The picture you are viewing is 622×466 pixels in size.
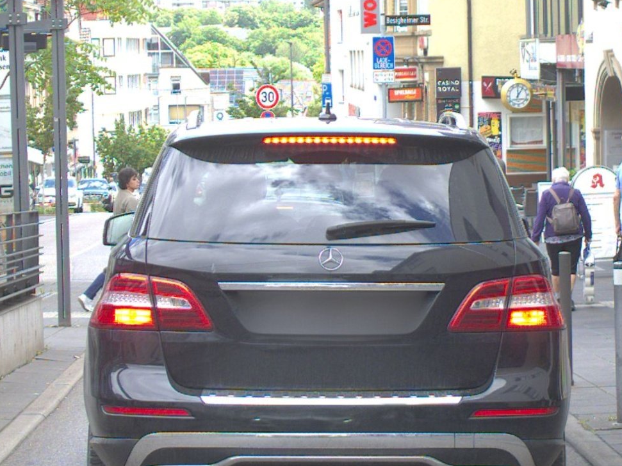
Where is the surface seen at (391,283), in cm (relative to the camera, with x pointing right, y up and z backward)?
(30, -18, -807)

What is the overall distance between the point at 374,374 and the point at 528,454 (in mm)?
624

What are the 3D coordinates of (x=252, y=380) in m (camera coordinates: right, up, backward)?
(-0.21, -0.54, -8.02)

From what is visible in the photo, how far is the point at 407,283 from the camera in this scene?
26.5ft

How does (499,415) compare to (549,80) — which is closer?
(499,415)

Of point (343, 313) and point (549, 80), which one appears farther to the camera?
point (549, 80)

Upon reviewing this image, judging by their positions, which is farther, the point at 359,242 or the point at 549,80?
the point at 549,80

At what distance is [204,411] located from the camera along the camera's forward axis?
7.92 meters

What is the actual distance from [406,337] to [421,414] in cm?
28

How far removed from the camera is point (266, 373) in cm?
803

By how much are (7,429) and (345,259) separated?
17.3ft

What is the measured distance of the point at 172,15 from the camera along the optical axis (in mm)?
26187

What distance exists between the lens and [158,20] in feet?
79.3

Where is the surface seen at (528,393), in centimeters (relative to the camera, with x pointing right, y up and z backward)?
(79, -58, -803)

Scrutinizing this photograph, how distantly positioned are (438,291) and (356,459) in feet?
2.23

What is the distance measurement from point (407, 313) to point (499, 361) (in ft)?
1.25

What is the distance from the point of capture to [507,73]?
5899 centimetres

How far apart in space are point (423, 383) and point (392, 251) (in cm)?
50

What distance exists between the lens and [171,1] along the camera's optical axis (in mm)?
26409

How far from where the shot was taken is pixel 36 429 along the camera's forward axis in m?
12.9

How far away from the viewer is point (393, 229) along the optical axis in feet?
26.7
